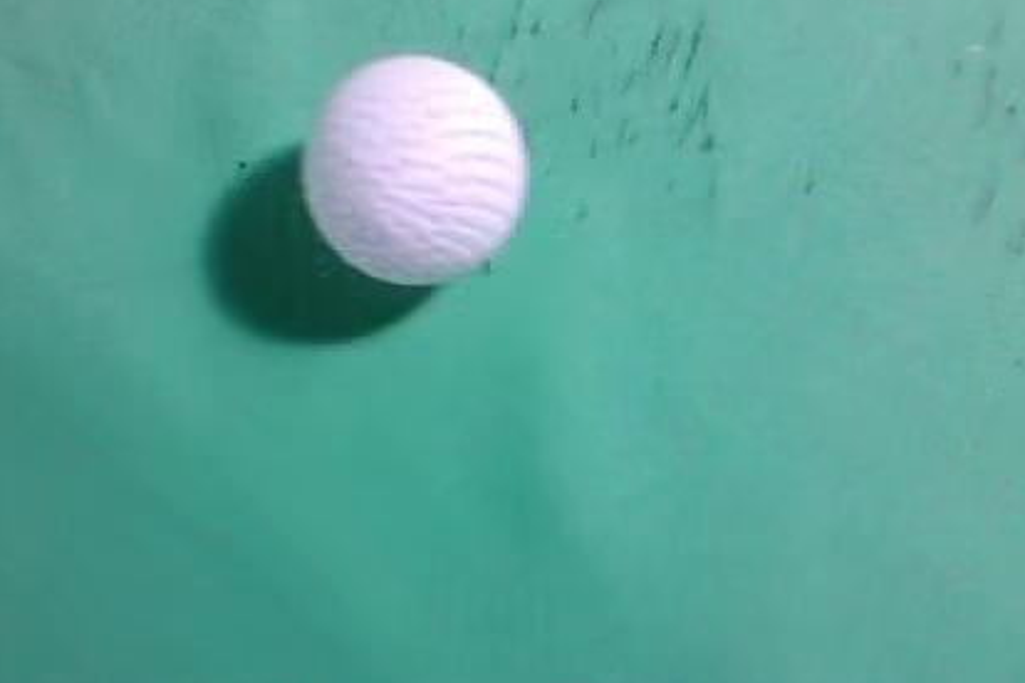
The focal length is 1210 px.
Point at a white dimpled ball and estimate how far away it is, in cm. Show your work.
Position in the image: (417, 159)
Opposite edges: (371, 273), (463, 70)
Size in the image = sqrt((463 - 371)^2 + (273 - 70)^2) = 223 px
Actual size: about 3.8 cm
Distance = focal length * actual size / size in the image = 1210 * 3.8 / 223 = 20.6 cm
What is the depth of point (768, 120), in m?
0.250
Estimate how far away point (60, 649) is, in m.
0.232
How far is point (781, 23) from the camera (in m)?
0.253
